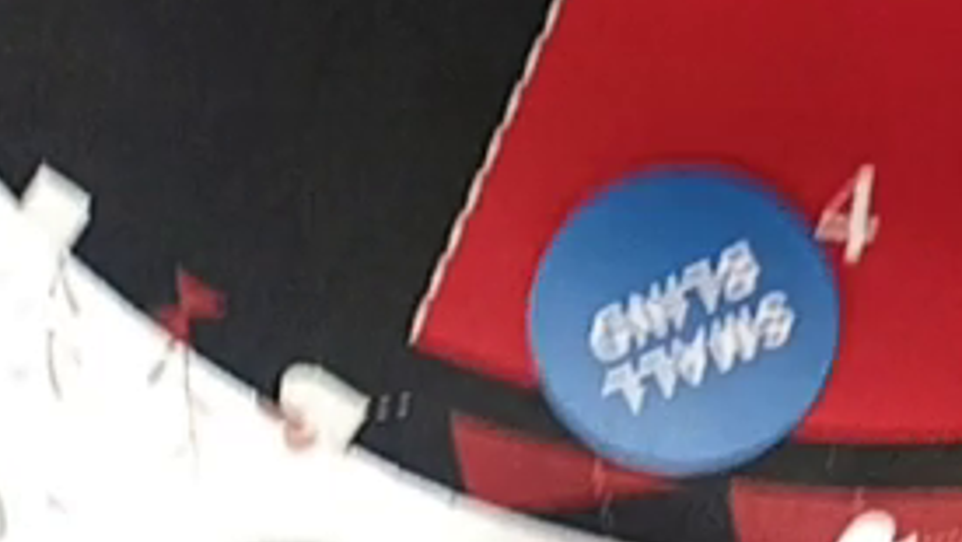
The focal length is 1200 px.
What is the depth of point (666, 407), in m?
0.187
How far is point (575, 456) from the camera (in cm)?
19.2
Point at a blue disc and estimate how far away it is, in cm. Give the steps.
Pixel: (687, 295)
Edge pixels: (529, 321), (837, 321)
Span in the image = 837 − 529 = 308 px
Actual span ≈ 4.9 cm
Depth = focal length × actual span ÷ span in the image = 1200 × 4.9 ÷ 308 = 19.1 cm
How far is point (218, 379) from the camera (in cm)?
19.8
